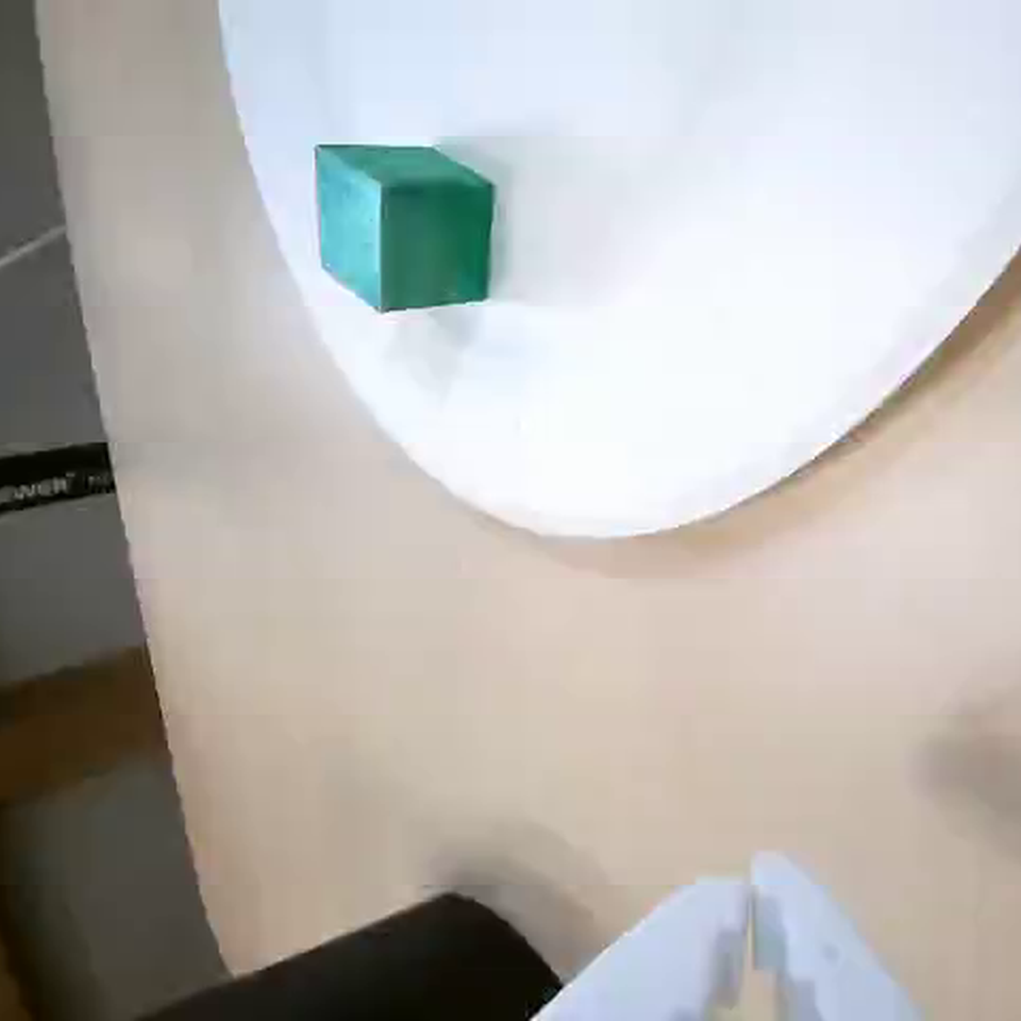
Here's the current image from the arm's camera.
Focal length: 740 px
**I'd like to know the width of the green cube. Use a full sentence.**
A grasp on the green cube requires a jaw opening of about 30 millimetres.

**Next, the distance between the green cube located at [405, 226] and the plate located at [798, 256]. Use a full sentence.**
Measured point to point, the green cube and the plate are 64 millimetres apart.

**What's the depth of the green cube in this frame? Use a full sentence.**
As far as I can tell, the green cube is 122 millimetres from the camera.

